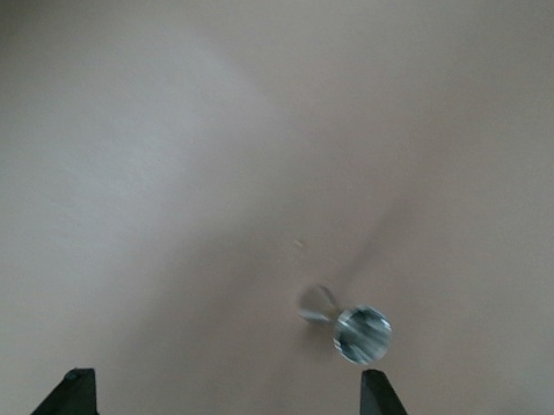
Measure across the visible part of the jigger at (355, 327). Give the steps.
Real size ≈ 9.7 cm
Edge pixels: (312, 287), (383, 354)
Size in pixels = √((383 − 312)² + (354 − 287)²) = 98 px
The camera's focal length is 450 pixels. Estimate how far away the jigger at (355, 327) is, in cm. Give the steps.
Distance = focal length × real size ÷ size in pixels = 450 × 9.7 ÷ 98 = 44.5 cm
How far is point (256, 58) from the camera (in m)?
0.462
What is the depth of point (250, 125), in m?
0.462
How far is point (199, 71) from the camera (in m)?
0.450
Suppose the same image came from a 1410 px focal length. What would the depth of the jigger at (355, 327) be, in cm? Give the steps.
Distance = focal length × real size ÷ size in pixels = 1410 × 9.7 ÷ 98 = 139.6 cm
